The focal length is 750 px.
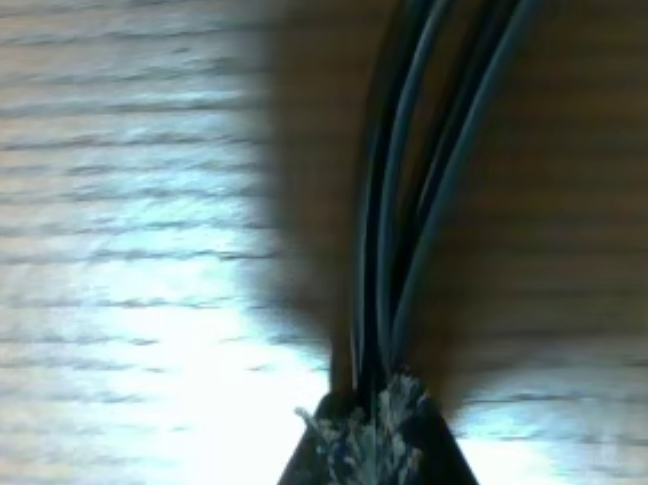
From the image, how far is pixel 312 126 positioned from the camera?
0.270ft

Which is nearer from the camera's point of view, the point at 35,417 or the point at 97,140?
the point at 97,140

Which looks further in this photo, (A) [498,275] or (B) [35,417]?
(B) [35,417]

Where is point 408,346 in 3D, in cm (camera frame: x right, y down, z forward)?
(1.1, 1.3, 9.3)

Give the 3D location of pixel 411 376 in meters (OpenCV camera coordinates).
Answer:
(0.011, 0.017, 0.093)

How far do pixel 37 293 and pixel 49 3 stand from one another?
0.038 m

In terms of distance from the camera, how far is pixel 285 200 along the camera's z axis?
0.087 m

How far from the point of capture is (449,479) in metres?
0.074

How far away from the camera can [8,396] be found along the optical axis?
109mm

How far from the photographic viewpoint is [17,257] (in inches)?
3.83

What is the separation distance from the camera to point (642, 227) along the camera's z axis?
0.266 feet

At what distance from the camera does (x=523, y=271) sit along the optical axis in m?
0.086

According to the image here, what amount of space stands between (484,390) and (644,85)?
0.139 feet

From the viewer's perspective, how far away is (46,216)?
0.307 ft

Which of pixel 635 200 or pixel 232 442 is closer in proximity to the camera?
pixel 635 200

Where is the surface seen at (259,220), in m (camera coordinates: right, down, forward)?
(-0.007, -0.003, 0.089)

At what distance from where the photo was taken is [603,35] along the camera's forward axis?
0.073 meters

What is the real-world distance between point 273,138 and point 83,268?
32 millimetres

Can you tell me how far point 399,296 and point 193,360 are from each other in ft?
0.099

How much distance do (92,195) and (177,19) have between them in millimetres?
25

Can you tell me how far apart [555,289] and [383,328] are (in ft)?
0.068
